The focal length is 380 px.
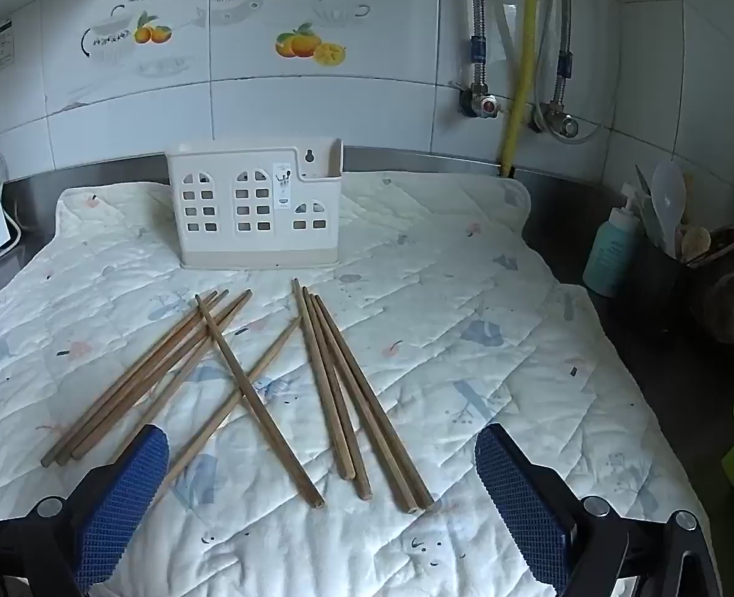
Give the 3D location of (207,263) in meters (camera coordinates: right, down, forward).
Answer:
(-0.188, -0.044, 0.421)

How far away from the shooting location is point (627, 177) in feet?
1.634

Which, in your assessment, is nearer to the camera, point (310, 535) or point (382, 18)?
point (310, 535)

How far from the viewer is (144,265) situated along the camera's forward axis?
41.6 cm

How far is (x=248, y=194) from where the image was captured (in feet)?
1.252

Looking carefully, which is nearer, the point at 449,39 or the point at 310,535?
the point at 310,535

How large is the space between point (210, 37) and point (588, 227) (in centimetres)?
68.1

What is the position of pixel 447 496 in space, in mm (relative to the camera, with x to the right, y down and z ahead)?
(54, 121, 210)

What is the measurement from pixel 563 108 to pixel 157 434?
658mm

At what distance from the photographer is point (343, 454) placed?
8.93 inches

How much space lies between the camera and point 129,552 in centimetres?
14.7

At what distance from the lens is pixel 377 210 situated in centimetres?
55.7

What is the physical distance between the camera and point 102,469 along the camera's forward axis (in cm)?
6.9

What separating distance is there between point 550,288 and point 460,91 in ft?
1.020

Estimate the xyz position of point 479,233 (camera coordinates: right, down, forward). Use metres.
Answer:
(0.178, -0.101, 0.570)

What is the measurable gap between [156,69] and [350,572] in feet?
2.139

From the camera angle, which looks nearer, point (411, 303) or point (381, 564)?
point (381, 564)

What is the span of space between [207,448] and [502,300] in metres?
0.334

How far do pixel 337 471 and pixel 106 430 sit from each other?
16.9cm

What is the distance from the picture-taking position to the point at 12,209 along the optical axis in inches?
19.47

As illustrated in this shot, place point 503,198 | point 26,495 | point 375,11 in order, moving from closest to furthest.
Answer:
point 26,495 < point 375,11 < point 503,198

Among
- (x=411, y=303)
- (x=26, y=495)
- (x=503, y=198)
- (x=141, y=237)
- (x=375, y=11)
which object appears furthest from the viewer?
(x=503, y=198)

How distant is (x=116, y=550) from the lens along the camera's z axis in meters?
0.058
